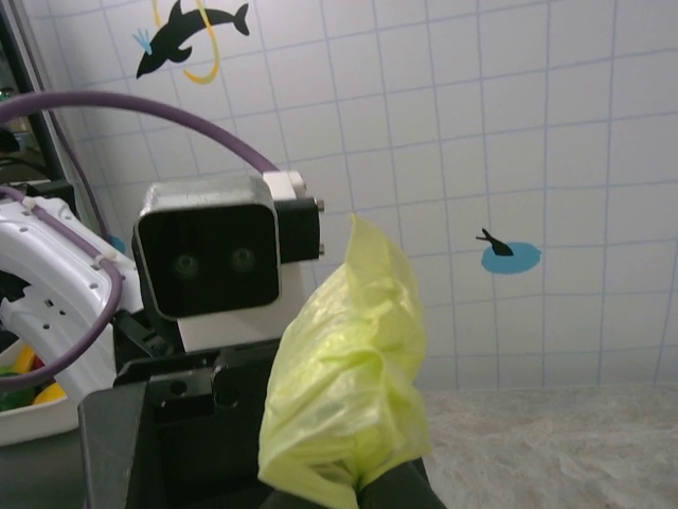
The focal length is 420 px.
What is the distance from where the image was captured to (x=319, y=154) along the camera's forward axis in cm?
59.4

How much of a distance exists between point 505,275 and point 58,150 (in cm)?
69.3

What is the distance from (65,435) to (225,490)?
666 mm

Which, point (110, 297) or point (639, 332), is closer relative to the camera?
point (110, 297)

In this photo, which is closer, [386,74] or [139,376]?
[139,376]

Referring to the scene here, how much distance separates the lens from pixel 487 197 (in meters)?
0.58

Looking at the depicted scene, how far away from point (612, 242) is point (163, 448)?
632 millimetres

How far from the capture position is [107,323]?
0.28 m

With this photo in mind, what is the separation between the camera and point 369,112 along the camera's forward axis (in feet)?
1.86

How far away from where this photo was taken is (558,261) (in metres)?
0.60

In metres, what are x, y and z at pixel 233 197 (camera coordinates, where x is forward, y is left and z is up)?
(0.129, 0.034, 0.018)

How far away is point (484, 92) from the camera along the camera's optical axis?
1.772 ft

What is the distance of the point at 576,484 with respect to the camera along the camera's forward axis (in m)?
0.46

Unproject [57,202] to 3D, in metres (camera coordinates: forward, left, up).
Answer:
(0.351, 0.244, 0.045)

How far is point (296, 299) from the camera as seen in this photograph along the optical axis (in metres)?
0.16

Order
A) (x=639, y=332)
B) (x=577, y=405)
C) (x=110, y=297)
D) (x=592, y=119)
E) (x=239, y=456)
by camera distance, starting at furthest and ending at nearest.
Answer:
(x=639, y=332) > (x=577, y=405) > (x=592, y=119) > (x=110, y=297) > (x=239, y=456)

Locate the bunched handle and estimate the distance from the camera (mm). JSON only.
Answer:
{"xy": [344, 371], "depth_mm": 78}

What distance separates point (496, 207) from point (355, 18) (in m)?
0.32
